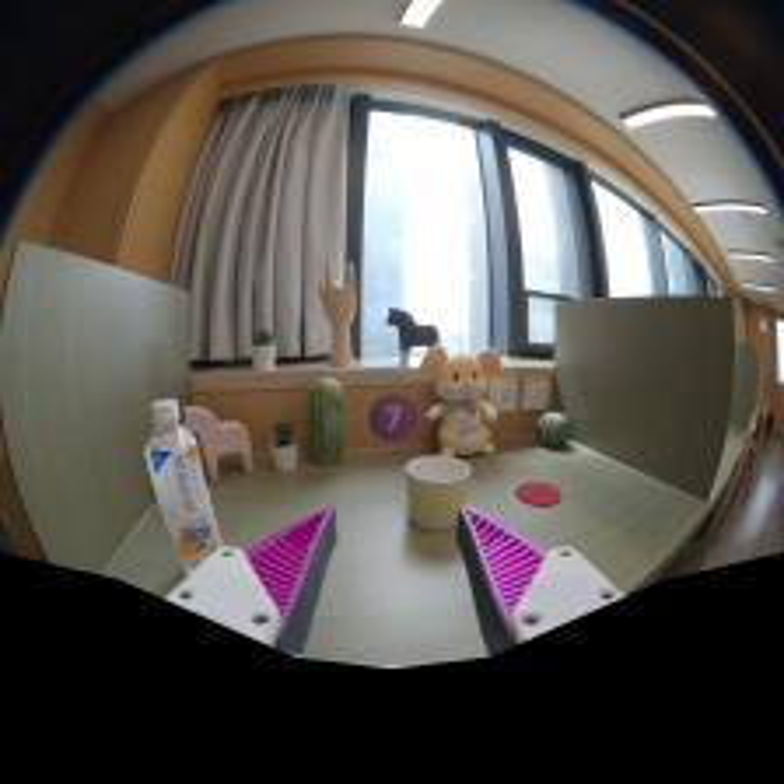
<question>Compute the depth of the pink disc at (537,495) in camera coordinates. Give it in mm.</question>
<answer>489 millimeters.</answer>
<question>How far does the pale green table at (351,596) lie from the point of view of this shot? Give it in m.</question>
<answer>0.280 meters.</answer>
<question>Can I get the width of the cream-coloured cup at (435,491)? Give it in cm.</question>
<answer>7.8 centimeters.</answer>
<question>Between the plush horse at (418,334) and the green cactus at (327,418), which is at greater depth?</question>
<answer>The plush horse.</answer>
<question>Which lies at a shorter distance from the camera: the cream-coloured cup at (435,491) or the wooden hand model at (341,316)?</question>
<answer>The cream-coloured cup.</answer>
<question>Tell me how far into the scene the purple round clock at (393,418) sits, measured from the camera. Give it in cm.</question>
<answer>74.5 centimeters.</answer>
